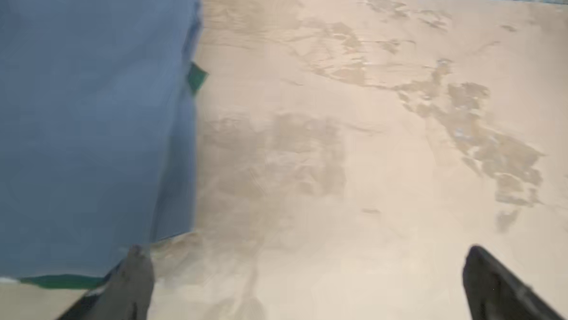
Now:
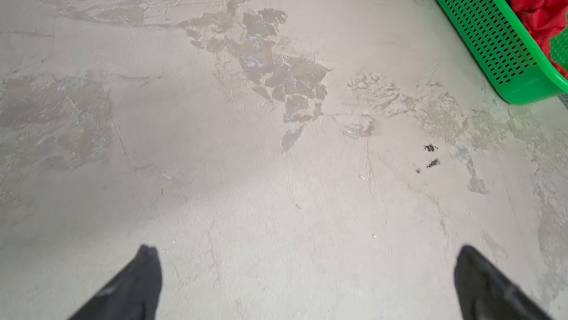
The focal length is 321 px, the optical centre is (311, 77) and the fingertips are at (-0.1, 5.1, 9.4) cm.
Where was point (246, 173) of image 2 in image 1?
[462, 245]
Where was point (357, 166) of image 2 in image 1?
out of view
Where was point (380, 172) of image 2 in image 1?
out of view
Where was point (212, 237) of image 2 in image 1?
[433, 302]
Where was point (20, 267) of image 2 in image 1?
[284, 270]
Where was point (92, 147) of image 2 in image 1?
[331, 182]
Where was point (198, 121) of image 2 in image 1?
[413, 179]
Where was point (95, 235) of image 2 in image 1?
[336, 262]
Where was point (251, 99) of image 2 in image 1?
[460, 169]
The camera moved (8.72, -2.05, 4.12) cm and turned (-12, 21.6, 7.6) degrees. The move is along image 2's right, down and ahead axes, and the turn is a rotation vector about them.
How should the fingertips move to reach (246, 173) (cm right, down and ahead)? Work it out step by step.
Same point in image 1: (462, 245)
Lens distortion: small
With the camera's turn undone = (462, 245) rotated by (12, -21.6, -7.6) degrees = (339, 145)
Parallax in x = 339 − 246 = 93 px
Pixels from centre = 339 − 311 = 28 px
Depth = (focal length × move right − pixels from centre × move ahead) ÷ parallax = (321 × 8.72 − 28 × 4.12) ÷ 93 = (2799.12 − 115.36) ÷ 93 = 2683.76 ÷ 93 = 28.9 cm
Right of the camera ≈ -5.8 cm
Down from the camera ≈ 8.1 cm
From the fingertips = (right, down, depth) − fingertips = (-5.8, 8.1, 28.9) − (-0.1, 5.1, 9.4) = (-5.7, 3.0, 19.5) cm
Would closing now pinch that exact spot? no
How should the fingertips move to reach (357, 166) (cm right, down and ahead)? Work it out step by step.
Same point in image 1: out of view, so can't triangulate
Depth ≈ 34.0 cm
Right of the camera ≈ 4.8 cm
Down from the camera ≈ 8.8 cm
From the fingertips = (right, down, depth) − fingertips = (4.8, 8.8, 34.0) − (-0.1, 5.1, 9.4) = (4.9, 3.7, 24.6) cm
Would closing now pinch that exact spot? no
